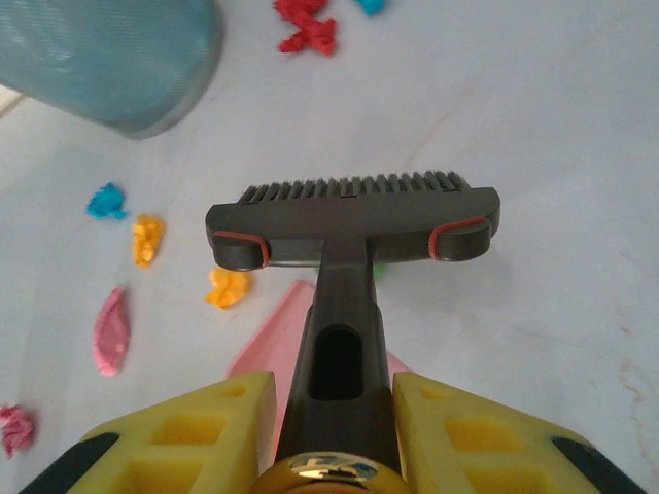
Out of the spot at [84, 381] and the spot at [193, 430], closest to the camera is the spot at [193, 430].
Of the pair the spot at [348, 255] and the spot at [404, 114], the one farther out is the spot at [404, 114].
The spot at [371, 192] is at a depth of 206 mm.
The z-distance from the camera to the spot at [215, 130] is 452 mm.
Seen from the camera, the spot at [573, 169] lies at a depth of 288 mm.
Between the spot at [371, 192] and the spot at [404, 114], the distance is 179 mm.
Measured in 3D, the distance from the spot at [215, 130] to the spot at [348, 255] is 361 mm.
